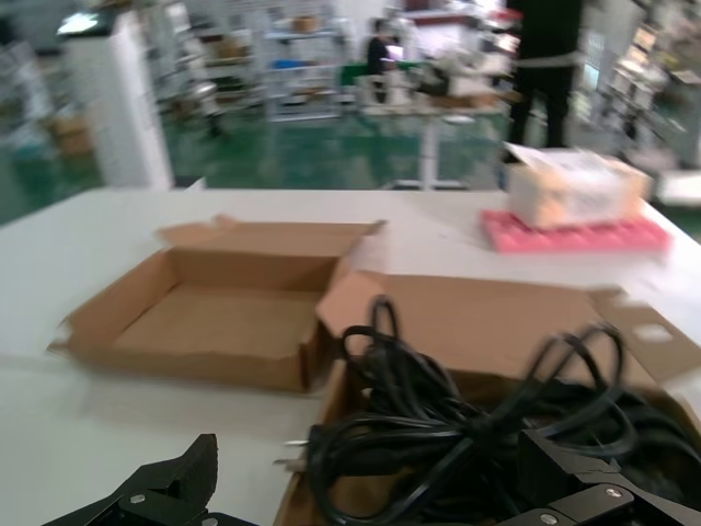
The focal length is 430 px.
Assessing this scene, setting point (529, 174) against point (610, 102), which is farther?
point (610, 102)

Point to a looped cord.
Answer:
[438, 433]

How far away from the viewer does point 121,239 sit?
733 millimetres

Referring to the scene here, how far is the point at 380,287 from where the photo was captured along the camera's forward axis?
1.671 feet

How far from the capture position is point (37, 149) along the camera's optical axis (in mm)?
5288

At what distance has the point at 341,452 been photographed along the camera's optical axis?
230 millimetres

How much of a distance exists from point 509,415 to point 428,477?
0.178 feet

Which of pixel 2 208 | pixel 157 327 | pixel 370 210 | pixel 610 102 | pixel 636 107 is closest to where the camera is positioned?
pixel 157 327

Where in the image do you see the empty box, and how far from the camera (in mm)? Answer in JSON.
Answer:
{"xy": [208, 323], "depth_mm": 488}

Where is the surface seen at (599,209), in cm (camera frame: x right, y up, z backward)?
(33.4, 7.5, -57.5)

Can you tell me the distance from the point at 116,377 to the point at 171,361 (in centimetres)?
8.3

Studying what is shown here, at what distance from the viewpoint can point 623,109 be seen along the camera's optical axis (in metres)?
2.153

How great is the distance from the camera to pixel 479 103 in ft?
5.761

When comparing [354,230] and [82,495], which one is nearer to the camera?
[82,495]

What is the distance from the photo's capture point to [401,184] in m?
3.079

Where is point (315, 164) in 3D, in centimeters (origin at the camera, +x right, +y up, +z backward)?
(-34.9, 95.8, -411.2)

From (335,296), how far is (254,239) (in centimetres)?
26.7

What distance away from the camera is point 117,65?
209.6cm

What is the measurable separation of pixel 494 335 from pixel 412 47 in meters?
6.659
